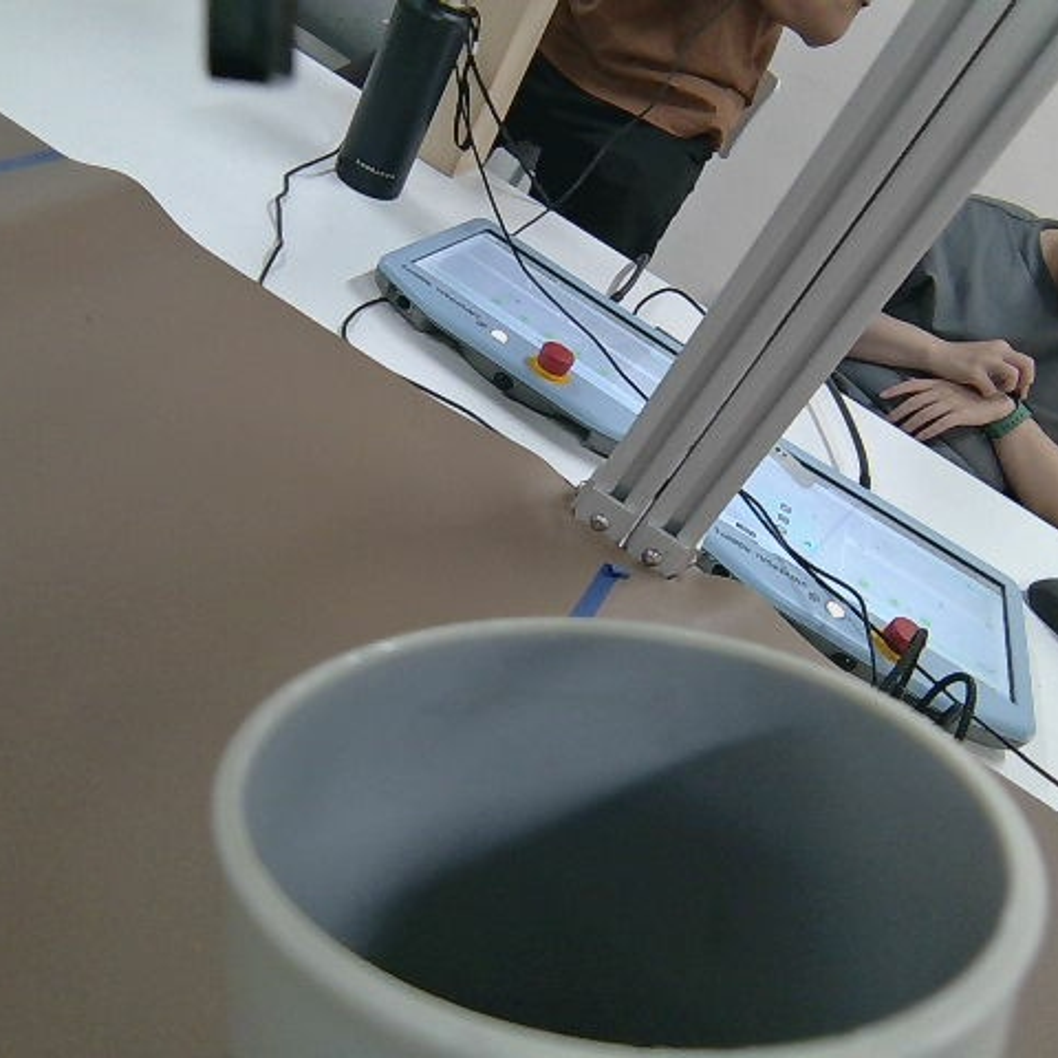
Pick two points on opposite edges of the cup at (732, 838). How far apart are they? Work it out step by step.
Real size ≈ 8.5 cm
Edge pixels: (217, 838), (1032, 838)
Apparent size = 1032 − 217 = 815 px
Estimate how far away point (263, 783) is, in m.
0.117
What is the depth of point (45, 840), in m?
0.301
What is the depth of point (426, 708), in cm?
14.2
